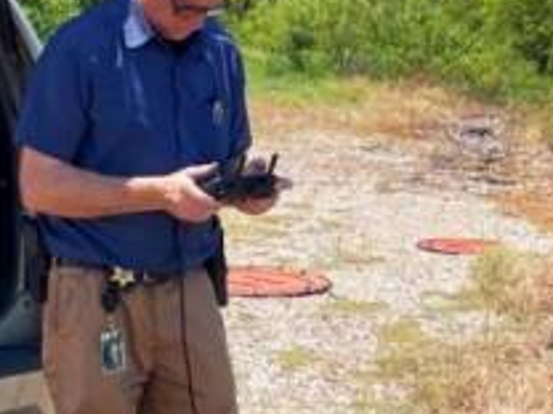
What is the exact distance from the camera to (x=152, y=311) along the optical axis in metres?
3.33

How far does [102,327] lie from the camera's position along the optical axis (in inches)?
129

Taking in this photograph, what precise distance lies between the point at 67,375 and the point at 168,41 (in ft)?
2.45

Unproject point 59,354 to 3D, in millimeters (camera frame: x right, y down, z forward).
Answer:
(-466, 317, 3330)

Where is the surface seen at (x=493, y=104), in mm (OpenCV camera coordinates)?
(3314, -1558, 23948)

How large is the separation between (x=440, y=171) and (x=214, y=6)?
1162 centimetres

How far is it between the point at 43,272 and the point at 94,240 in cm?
21

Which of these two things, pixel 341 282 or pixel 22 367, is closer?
pixel 22 367

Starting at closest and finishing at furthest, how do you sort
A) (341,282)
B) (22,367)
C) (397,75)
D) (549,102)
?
(22,367) → (341,282) → (549,102) → (397,75)

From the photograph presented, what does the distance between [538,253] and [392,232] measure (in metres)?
1.13

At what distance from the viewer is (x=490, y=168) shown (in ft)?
50.0

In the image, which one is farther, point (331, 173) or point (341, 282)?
point (331, 173)

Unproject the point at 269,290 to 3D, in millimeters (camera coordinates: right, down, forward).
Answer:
(-36, 448, 8285)

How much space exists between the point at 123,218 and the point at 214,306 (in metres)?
0.31

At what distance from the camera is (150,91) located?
3308mm

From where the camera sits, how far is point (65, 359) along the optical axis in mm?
3318

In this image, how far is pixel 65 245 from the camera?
3338mm

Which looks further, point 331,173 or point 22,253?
point 331,173

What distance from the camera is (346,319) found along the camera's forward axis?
7.81m

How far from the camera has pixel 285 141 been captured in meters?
16.7

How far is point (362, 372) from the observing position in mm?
6737

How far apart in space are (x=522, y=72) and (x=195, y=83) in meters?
25.3

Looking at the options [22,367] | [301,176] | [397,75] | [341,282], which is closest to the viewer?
[22,367]
